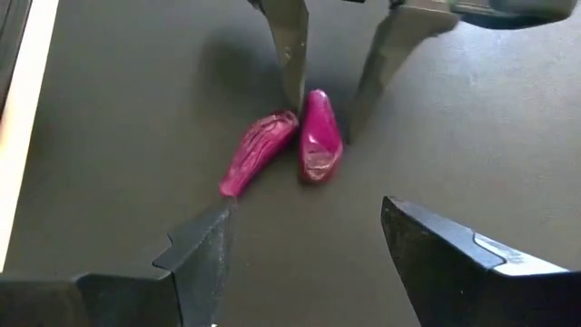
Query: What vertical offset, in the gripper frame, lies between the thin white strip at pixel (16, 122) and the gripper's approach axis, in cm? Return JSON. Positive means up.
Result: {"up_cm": 1.7}
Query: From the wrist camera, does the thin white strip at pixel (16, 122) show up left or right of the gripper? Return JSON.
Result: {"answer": "left"}
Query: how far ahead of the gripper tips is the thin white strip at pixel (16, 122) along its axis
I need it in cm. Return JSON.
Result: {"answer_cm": 8.3}
